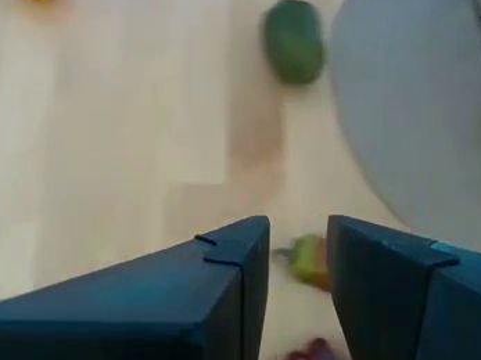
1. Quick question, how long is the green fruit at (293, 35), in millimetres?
That's around 68mm.
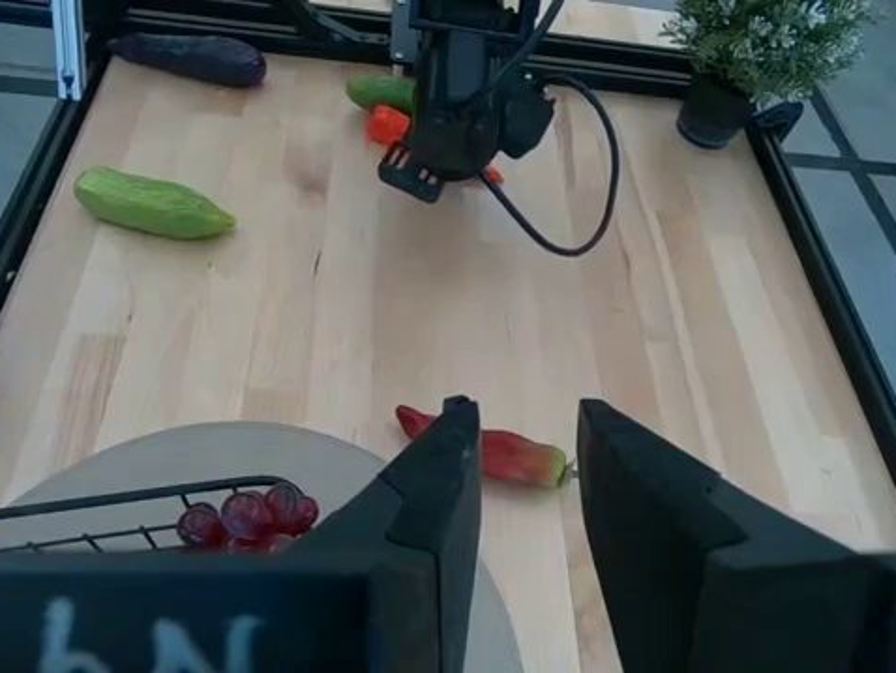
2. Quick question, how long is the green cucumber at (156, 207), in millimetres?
That's around 125mm.
